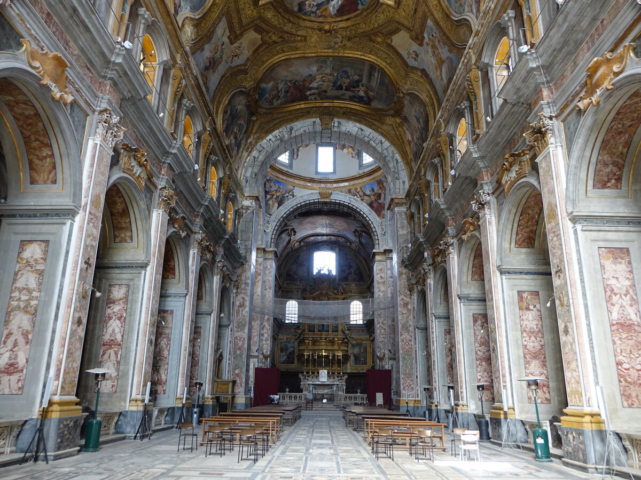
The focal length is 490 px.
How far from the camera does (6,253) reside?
9.23m

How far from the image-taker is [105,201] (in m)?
12.9

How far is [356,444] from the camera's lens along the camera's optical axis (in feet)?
40.2

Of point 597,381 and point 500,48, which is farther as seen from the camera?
point 500,48

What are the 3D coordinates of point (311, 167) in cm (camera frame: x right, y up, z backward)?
(-68, 528, -3525)

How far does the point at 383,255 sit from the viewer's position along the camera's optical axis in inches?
1265

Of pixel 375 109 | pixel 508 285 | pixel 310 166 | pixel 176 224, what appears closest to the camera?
pixel 508 285

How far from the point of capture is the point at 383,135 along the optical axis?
81.3 feet

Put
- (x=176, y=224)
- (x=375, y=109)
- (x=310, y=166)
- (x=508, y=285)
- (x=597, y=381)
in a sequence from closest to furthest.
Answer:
(x=597, y=381), (x=508, y=285), (x=176, y=224), (x=375, y=109), (x=310, y=166)

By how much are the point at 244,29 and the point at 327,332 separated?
98.3ft

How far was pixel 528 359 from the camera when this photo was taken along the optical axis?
12.2 metres

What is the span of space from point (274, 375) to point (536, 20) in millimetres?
23099

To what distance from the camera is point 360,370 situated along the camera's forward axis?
4194 centimetres

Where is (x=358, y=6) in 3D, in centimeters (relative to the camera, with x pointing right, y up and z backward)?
(146, 903, -1881)

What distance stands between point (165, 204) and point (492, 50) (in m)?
10.1

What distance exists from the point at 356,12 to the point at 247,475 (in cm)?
1729

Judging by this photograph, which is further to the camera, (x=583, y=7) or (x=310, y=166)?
(x=310, y=166)

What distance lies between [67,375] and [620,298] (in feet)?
33.2

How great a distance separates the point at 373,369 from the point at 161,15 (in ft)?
73.5

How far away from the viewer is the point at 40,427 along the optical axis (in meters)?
8.23

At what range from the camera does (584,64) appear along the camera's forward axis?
28.9 ft

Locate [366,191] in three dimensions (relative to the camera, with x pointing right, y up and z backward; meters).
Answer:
(3.22, 3.41, -33.97)

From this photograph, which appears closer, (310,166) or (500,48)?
(500,48)
